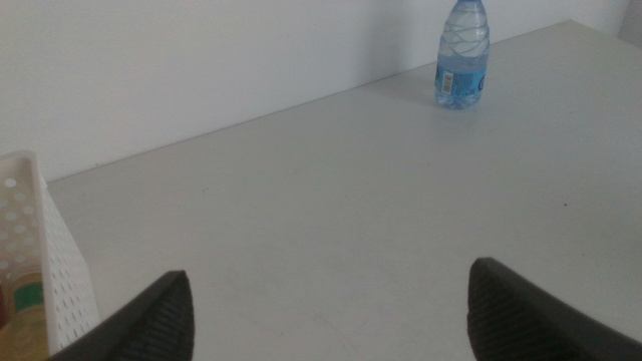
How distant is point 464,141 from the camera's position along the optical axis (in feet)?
1.91

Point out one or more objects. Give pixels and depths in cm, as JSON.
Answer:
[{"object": "green label", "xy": [29, 295], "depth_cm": 38.5}]

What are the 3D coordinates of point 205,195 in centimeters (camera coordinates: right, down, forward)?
(-14.7, 1.4, 55.2)

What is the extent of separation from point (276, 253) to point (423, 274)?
0.490 ft

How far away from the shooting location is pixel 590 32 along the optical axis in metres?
0.79

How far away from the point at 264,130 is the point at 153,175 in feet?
0.53

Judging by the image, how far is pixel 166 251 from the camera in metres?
0.49

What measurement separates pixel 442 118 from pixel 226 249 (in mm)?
343

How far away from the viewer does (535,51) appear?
75.3 cm

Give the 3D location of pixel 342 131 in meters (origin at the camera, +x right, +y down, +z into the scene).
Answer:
(0.023, -0.071, 0.627)

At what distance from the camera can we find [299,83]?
66.2 centimetres

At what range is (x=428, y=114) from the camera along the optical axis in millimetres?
639

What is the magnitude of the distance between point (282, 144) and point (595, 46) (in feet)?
1.79

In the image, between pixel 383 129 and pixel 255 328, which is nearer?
pixel 255 328

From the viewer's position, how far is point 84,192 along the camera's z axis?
0.58m

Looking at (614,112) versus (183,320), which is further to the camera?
(614,112)

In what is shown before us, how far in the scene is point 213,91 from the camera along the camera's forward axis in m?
0.61

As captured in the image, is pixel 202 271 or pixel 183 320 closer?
pixel 183 320
